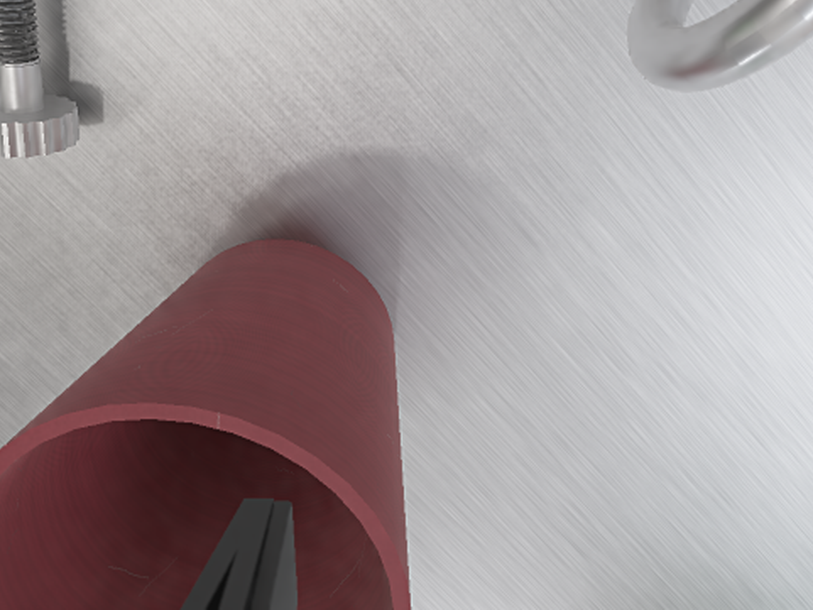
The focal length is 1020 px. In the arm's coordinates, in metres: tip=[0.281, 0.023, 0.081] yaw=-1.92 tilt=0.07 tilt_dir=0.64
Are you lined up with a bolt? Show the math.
Bolt: pixel (19, 88)
Going straight down, the gripper lands at: (561, 119)
Error right in the picture ≈ -0.120 m
Error up in the picture ≈ 0.008 m
Picture right, in the arm's axes = (cos(yaw), sin(yaw)) = (cos(-1.92), sin(-1.92)) = (-0.342, -0.940)
Picture up, in the arm's axes = (-sin(yaw), cos(yaw)) = (0.940, -0.342)
Move = error right * picture right + error up * picture up = -0.120 * (-0.342, -0.940) + 0.008 * (0.940, -0.342) = (0.049, 0.110) m
New position = tip + move = (0.281, 0.023) + (0.049, 0.110) = (0.330, 0.133) m
Length of the move = sqrt(0.049^2 + 0.110^2) = 0.120 m
Lined up (within 0.02 m)? 0.120 >= 0.02, so no
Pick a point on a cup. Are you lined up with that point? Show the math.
Cup: pixel (178, 487)
Going straight down, the gripper lands at: (561, 119)
Error right in the picture ≈ -0.088 m
Error up in the picture ≈ -0.083 m
Picture right, in the arm's axes = (cos(yaw), sin(yaw)) = (cos(-1.92), sin(-1.92)) = (-0.342, -0.940)
Picture up, in the arm's axes = (-sin(yaw), cos(yaw)) = (0.940, -0.342)
Move = error right * picture right + error up * picture up = -0.088 * (-0.342, -0.940) + (-0.083) * (0.940, -0.342) = (-0.048, 0.111) m
New position = tip + move = (0.281, 0.023) + (-0.048, 0.111) = (0.233, 0.134) m
Length of the move = sqrt((-0.048)^2 + 0.111^2) = 0.121 m
Lined up (within 0.02 m)? 0.121 >= 0.02, so no
